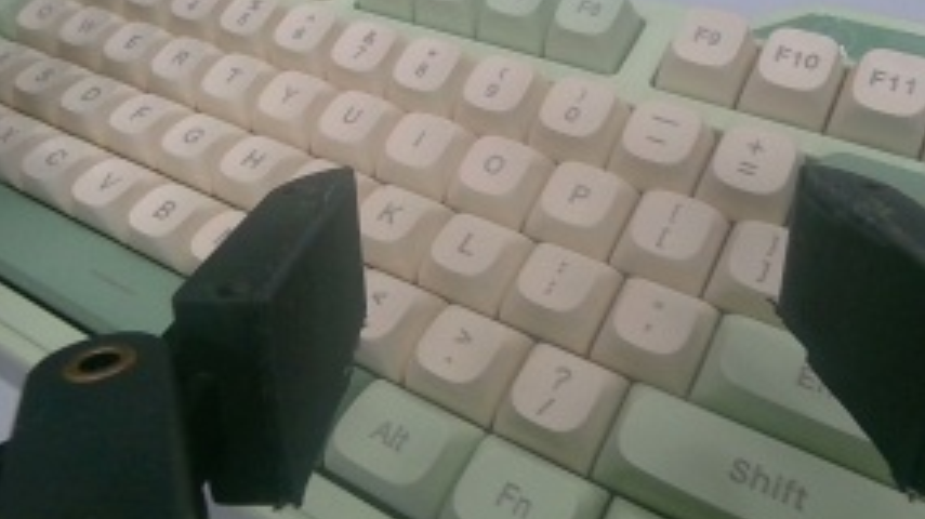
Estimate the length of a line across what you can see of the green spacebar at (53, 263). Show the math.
Physical size ≈ 1.8 cm
Opposite edges: (36, 299), (75, 220)
Apparent size = √((75 - 36)² + (299 - 220)²) = 88 px
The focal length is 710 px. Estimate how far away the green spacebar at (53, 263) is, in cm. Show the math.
Depth = focal length · physical size / apparent size = 710 · 1.8 / 88 = 14.5 cm
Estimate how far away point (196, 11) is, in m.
0.187
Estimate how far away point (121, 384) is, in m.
0.062
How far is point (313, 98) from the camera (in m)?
0.164
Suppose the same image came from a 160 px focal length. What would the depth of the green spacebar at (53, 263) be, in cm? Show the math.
Depth = focal length · physical size / apparent size = 160 · 1.8 / 88 = 3.3 cm
